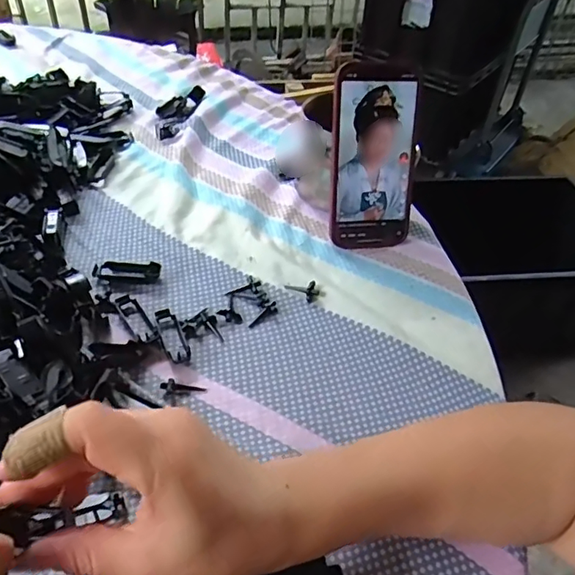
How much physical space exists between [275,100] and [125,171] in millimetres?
239

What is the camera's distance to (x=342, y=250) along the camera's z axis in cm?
49.7

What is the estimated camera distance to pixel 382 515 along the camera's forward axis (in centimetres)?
26.3

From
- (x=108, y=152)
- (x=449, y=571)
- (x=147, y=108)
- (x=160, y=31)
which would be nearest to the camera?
(x=449, y=571)

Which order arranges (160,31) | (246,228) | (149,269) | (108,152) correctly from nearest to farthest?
(149,269) < (246,228) < (108,152) < (160,31)

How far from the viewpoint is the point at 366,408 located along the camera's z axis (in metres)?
0.376

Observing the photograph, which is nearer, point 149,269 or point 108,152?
point 149,269

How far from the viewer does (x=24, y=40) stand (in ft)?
2.538

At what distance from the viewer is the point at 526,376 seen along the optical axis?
4.751 feet

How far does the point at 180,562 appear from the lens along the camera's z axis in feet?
0.691

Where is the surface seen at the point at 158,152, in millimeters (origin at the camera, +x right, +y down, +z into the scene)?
(-146, -152, 594)

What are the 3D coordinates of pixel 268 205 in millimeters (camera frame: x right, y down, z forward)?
(-19, -83, 535)

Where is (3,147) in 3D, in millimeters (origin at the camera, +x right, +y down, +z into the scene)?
(-265, -131, 489)

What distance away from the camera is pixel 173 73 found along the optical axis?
0.728 m

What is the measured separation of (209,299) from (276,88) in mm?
2495

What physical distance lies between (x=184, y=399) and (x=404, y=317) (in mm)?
191

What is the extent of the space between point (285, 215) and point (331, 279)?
0.101m

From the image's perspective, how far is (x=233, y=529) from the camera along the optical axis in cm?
21.9

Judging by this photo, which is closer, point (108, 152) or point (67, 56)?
point (108, 152)

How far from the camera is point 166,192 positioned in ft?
1.755

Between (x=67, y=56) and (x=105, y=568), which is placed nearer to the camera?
(x=105, y=568)

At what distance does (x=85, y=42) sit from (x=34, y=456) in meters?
0.758

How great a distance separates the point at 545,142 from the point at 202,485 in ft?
7.708
